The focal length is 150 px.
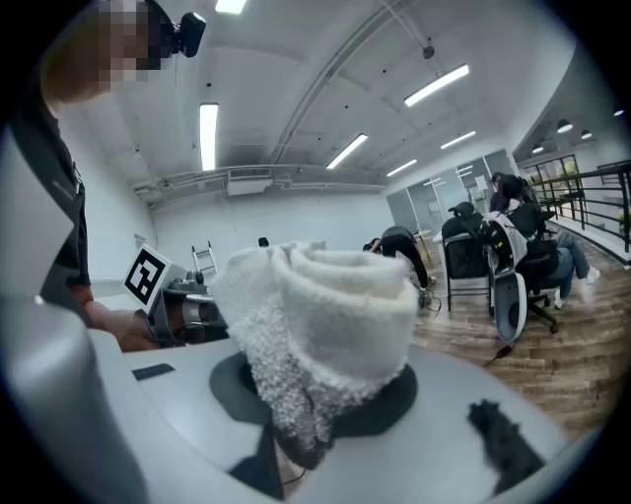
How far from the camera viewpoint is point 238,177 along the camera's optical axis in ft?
8.455

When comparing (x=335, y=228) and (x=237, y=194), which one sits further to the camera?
(x=335, y=228)

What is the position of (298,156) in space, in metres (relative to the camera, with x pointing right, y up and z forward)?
(-0.541, 2.692, 3.568)

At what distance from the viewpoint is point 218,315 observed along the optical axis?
161 mm

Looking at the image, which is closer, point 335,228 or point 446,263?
point 446,263

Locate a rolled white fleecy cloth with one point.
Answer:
[336, 305]

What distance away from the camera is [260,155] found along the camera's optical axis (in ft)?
9.159

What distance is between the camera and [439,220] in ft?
15.284

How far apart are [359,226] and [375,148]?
108.80 inches

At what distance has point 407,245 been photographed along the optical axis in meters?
1.895

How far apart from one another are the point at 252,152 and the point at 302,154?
4.704 ft

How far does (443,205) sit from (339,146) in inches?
170.12

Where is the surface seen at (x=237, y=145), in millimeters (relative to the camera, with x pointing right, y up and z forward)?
(-1559, 2116, 2254)

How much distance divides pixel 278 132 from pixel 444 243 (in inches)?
127.61

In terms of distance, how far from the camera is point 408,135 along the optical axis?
359.1 centimetres

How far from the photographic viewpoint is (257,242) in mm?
3235

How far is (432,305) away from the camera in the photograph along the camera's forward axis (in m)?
1.486

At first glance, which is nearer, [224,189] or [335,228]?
[224,189]
